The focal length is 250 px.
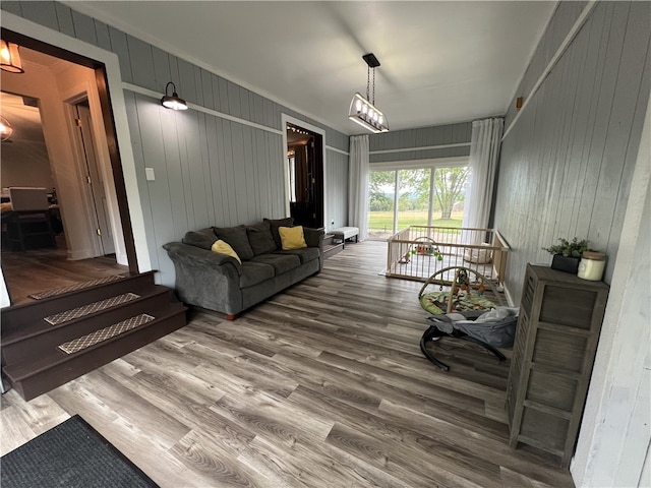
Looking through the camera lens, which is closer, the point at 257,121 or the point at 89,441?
the point at 89,441

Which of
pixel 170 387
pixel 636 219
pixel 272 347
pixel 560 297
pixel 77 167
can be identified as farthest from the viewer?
pixel 77 167

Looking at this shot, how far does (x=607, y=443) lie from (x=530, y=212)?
6.67ft

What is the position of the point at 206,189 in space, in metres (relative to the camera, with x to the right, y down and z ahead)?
(-1.56, -0.72, 3.27)

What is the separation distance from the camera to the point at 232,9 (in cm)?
212

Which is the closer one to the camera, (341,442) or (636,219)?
(636,219)

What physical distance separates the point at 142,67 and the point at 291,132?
3454mm

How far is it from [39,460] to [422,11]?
3.96m

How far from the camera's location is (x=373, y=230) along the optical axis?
7.15 metres

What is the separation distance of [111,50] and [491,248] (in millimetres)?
4841

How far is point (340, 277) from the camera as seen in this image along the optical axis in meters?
4.08

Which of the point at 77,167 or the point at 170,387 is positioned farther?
the point at 77,167

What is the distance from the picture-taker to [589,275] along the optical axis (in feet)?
3.64

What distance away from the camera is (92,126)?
11.2ft

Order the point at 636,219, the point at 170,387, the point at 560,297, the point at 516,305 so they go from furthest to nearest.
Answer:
the point at 516,305 > the point at 170,387 > the point at 560,297 > the point at 636,219

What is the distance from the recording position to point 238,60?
2984mm

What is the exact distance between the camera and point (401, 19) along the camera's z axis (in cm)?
224

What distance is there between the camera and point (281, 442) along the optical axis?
1.36 m

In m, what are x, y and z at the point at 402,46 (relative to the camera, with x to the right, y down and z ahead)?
(0.82, -2.11, 2.64)

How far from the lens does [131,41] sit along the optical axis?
2455mm

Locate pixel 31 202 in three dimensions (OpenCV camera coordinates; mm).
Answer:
(-4503, -630, 3797)

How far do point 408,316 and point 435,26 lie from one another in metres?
2.88

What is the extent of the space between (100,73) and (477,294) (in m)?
4.58
